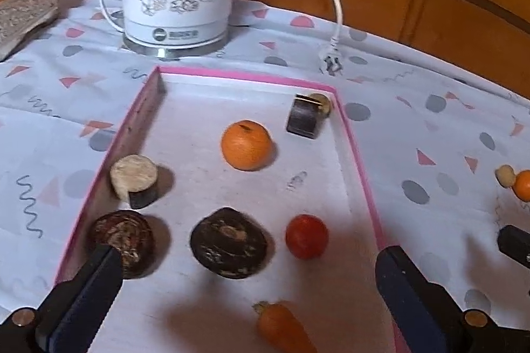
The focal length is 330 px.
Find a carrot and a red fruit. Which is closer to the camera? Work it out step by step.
Carrot: at (290, 338), depth: about 15.8 cm
Red fruit: at (307, 236), depth: about 20.3 cm
Compare the depths: 15.8 < 20.3
Closer to the camera: carrot
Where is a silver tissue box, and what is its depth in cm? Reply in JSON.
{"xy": [1, 22], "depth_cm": 34.7}
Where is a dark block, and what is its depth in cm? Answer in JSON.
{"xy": [304, 115], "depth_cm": 28.8}
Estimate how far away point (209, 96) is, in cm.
34.1
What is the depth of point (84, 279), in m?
0.085
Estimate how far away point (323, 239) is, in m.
0.205
